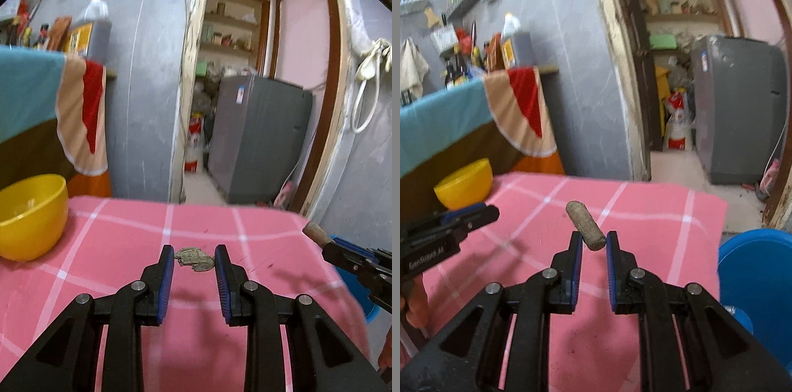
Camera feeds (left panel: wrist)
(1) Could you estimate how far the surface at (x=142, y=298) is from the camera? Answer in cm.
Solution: 7.2 centimetres.
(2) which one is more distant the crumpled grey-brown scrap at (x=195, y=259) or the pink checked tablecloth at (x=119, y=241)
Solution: The pink checked tablecloth.
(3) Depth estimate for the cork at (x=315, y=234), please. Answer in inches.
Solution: 5.4 inches.
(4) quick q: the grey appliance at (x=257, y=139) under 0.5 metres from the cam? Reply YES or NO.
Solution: NO.
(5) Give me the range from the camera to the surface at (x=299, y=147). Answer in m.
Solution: 1.061 metres.
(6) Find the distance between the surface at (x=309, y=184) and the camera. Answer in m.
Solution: 0.834 metres.
